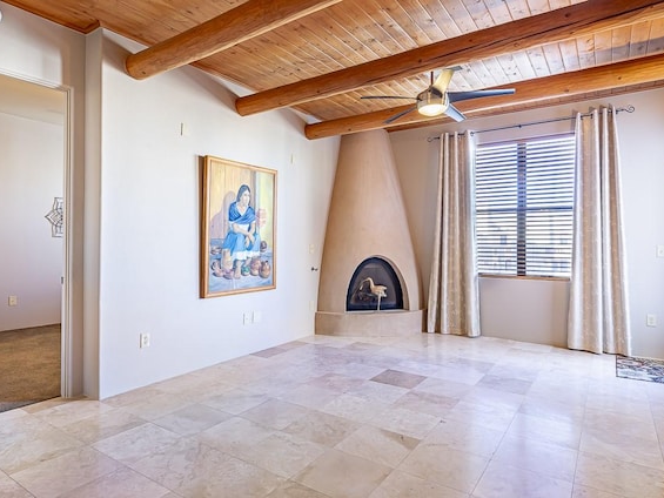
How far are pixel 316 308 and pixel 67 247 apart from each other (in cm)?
295

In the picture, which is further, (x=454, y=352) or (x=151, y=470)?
(x=454, y=352)

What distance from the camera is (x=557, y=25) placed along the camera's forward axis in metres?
2.57

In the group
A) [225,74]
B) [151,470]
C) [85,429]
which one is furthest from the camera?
[225,74]

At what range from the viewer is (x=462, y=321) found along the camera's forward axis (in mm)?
5324

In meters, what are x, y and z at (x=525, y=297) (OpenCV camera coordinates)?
(2.33, 0.58, 4.99)

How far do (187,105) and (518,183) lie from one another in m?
3.83

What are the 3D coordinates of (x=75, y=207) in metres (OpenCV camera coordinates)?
(-1.94, -0.32, 3.25)

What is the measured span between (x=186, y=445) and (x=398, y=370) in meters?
2.04

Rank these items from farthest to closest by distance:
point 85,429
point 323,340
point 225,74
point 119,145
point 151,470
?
point 323,340, point 225,74, point 119,145, point 85,429, point 151,470

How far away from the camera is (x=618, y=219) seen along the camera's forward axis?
4311 mm

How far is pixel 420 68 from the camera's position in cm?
316

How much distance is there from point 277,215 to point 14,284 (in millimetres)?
3787

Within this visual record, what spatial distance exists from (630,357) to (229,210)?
4324mm

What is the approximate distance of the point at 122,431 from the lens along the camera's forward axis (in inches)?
104

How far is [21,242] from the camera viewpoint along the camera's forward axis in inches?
226

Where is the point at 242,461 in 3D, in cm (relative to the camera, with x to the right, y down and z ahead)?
(-48, 114, 228)

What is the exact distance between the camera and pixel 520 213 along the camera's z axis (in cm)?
508

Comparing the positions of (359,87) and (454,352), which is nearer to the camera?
(359,87)

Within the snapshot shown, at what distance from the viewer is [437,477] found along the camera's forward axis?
210cm

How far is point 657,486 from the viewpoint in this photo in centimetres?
199

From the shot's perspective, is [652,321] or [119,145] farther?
[652,321]

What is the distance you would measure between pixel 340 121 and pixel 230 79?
1.37 meters
